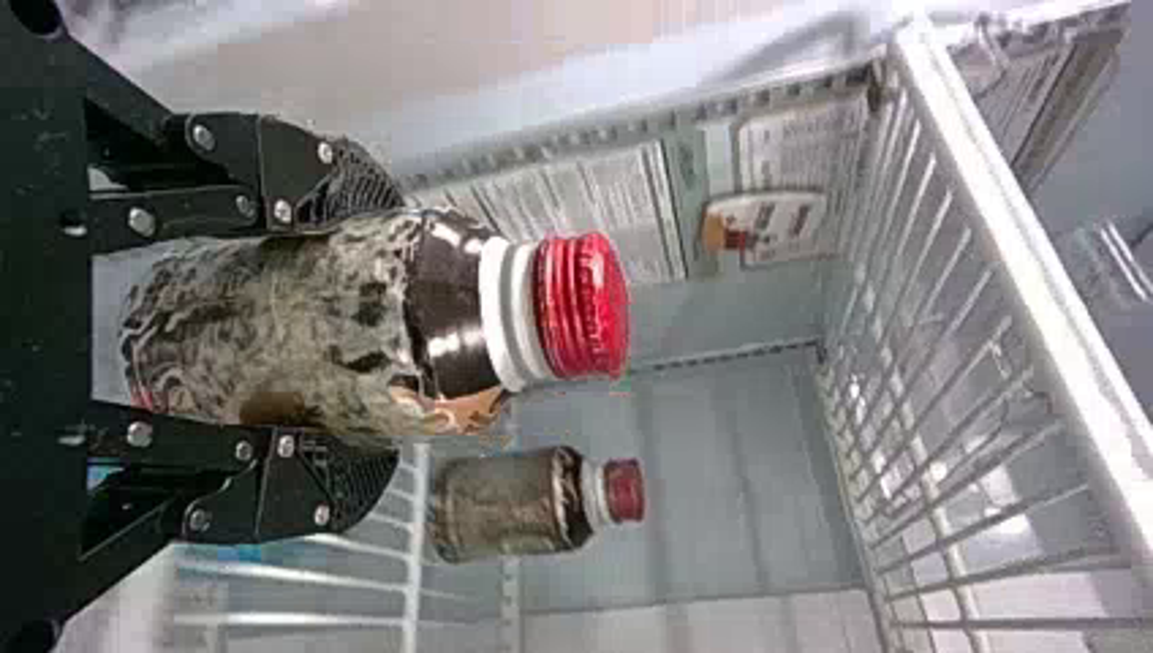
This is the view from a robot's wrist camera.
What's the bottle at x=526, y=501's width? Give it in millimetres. That'd be about 58 mm.
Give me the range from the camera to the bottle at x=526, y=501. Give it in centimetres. About 34.1 cm from the camera.
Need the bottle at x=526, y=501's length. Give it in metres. It measures roughly 0.128 m.
